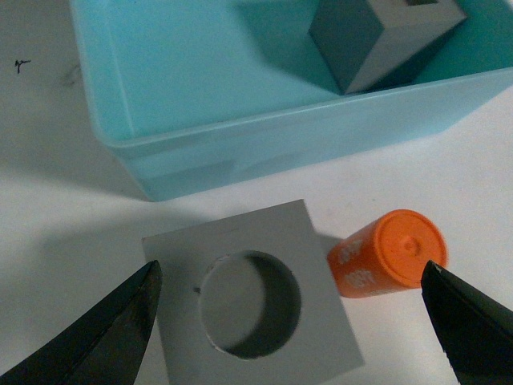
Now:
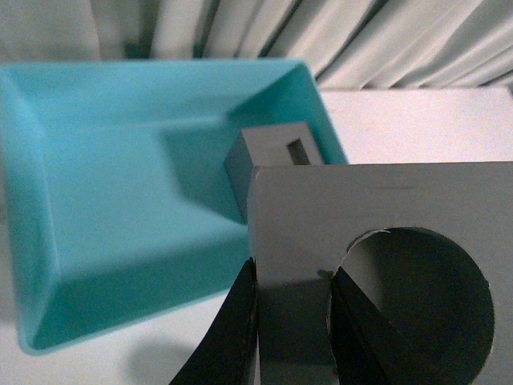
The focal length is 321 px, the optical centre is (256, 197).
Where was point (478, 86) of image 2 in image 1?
out of view
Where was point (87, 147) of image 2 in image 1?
[155, 16]
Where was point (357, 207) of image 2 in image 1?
moved
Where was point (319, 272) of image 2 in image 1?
moved
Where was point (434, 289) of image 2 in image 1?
moved
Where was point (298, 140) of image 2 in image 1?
out of view
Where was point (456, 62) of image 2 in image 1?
out of view
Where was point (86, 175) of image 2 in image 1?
[156, 42]
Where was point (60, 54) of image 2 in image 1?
out of view
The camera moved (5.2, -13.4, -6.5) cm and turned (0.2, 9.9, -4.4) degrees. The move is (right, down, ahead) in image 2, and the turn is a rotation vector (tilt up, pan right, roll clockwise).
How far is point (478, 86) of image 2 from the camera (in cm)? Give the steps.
Match in image 1: out of view, so can't triangulate
Estimated depth ~ 73.7 cm
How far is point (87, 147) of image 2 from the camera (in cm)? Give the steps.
Match in image 1: (155, 16)
Lens distortion: small
With the camera's turn undone = (155, 16) rotated by (-0.2, -9.9, 4.4) degrees = (106, -5)
Shift in y = -5 - 147 = -152 px
Pixels from centre = -5 - 197 = -202 px
Depth = (focal length * move down - pixels from centre * move ahead) / shift = (321 * (-13.4) - (-202) * (-6.5)) / (-152) = (-4301.4 - 1313) / (-152) = -5614.4 / (-152) = 36.9 cm
